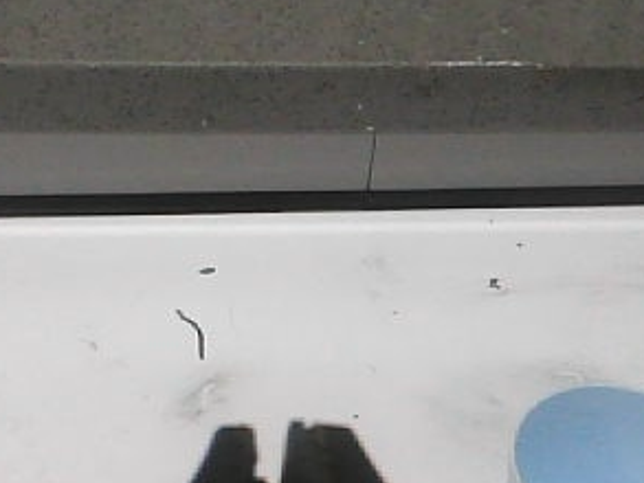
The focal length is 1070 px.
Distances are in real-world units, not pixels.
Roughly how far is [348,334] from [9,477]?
0.556ft

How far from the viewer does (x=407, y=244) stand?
57.1cm

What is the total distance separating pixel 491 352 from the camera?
0.516m

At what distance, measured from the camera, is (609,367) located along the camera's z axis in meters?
0.514

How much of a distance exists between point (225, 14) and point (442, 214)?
0.159 metres

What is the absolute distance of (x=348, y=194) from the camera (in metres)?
0.598

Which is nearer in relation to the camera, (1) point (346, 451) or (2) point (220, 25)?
(1) point (346, 451)

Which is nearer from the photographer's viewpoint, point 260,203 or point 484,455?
point 484,455

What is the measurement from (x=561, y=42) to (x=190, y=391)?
0.834ft

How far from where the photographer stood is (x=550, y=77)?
53.7cm

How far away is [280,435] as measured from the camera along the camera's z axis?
0.470 m

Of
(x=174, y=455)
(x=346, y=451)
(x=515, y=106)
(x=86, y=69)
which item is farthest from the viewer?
(x=515, y=106)

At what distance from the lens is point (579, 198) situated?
60.9cm

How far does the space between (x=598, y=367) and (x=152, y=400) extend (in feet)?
0.688

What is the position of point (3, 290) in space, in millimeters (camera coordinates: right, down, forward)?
(-156, 24, 524)

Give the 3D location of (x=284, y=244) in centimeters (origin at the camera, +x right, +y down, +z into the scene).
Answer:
(-2.0, 0.2, 56.5)

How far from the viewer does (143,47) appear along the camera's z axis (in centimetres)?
52.1

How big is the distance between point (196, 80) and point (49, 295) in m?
0.128

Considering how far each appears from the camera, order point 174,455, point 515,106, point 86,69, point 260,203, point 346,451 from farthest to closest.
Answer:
point 260,203, point 515,106, point 86,69, point 174,455, point 346,451

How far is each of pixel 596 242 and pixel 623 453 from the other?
7.62 inches

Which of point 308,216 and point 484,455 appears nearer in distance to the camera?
point 484,455

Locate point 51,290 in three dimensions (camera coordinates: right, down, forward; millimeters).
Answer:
(-133, 24, 527)

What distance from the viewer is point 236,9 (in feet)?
1.816
